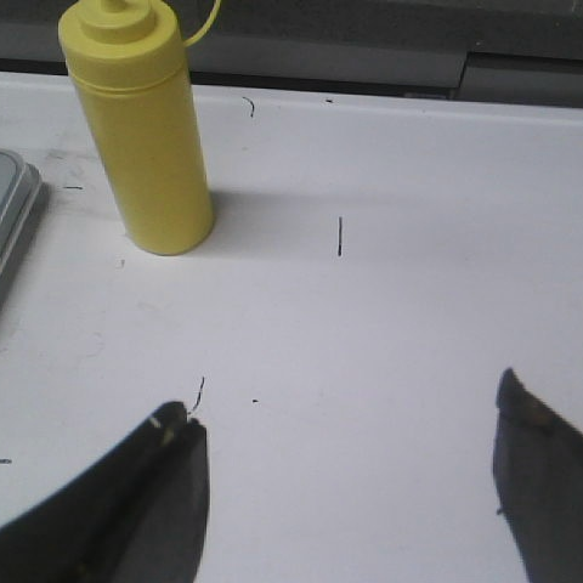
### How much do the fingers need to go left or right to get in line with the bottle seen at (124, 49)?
Left: 4.3 in

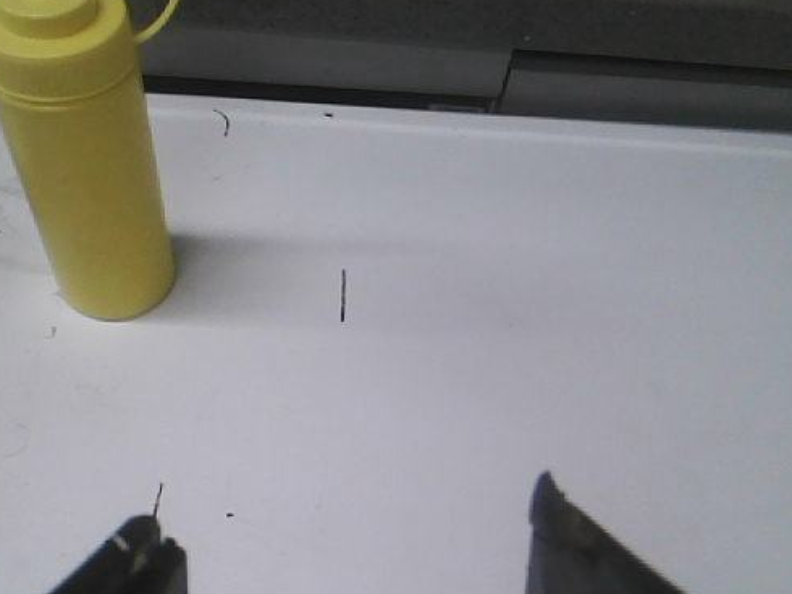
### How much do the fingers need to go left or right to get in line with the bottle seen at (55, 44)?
Left: 4.3 in

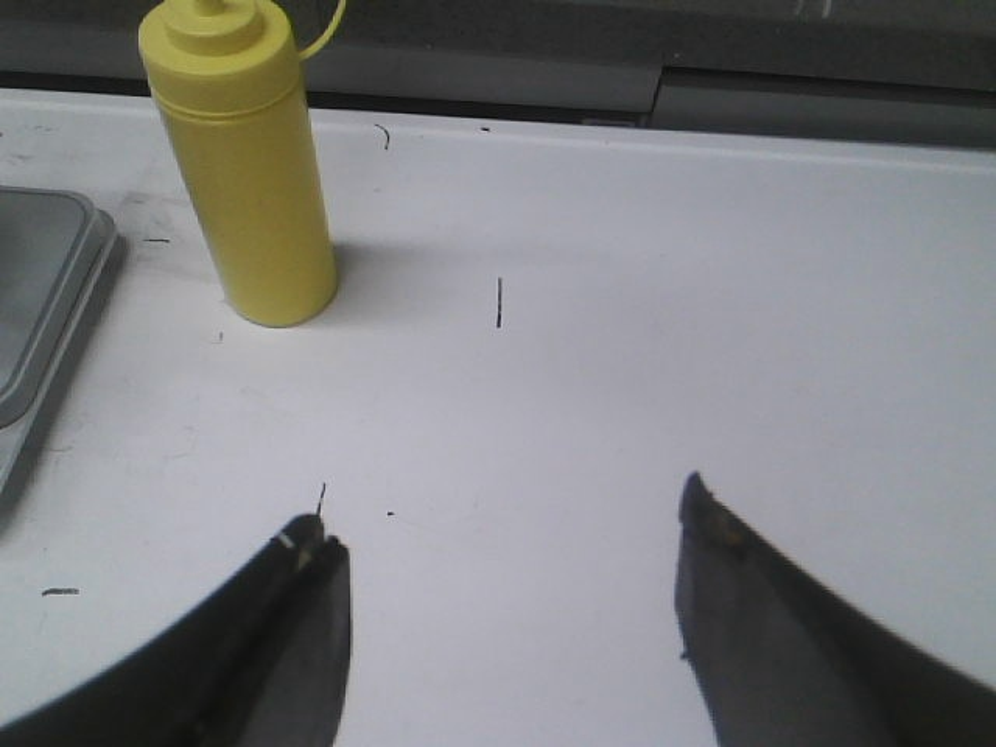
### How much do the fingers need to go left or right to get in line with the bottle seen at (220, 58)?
Left: 4.4 in

